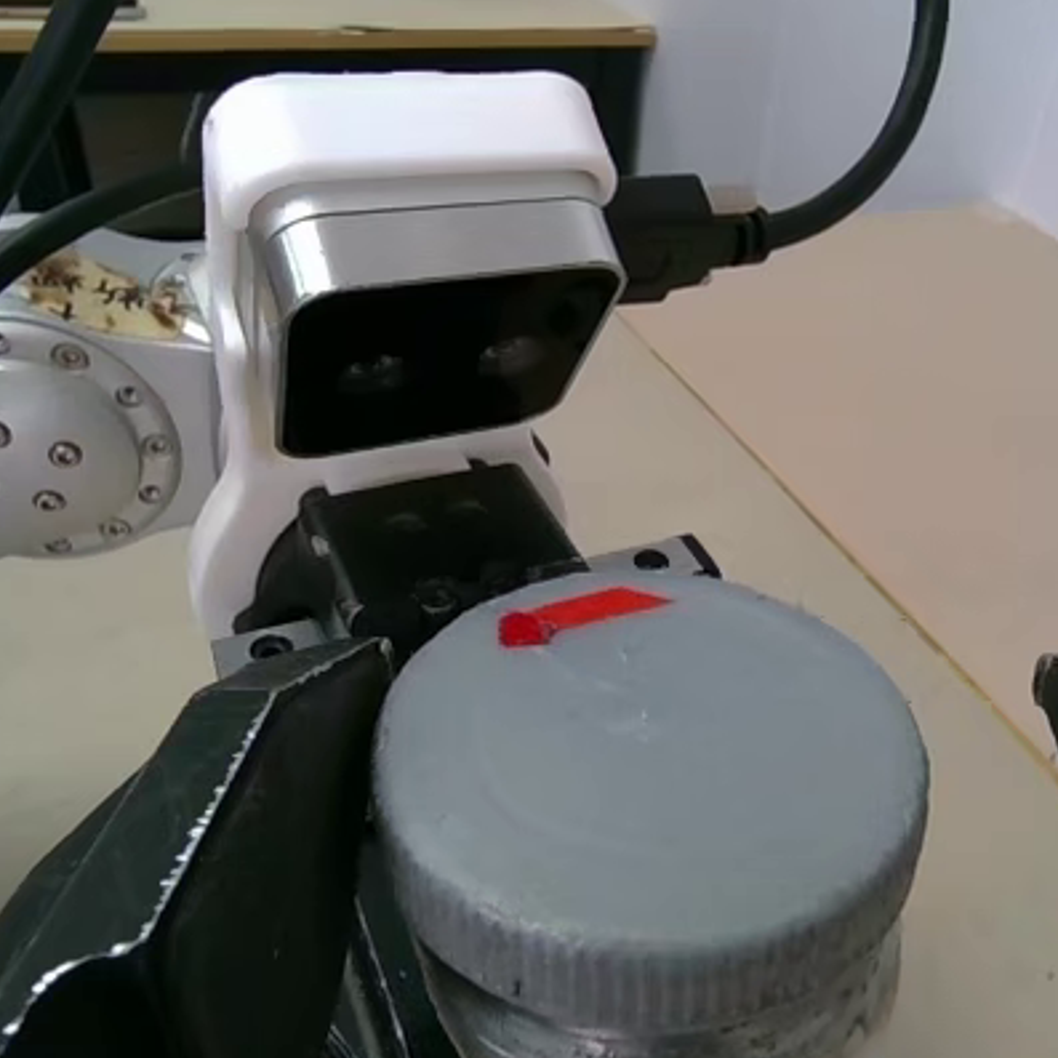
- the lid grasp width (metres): 0.044
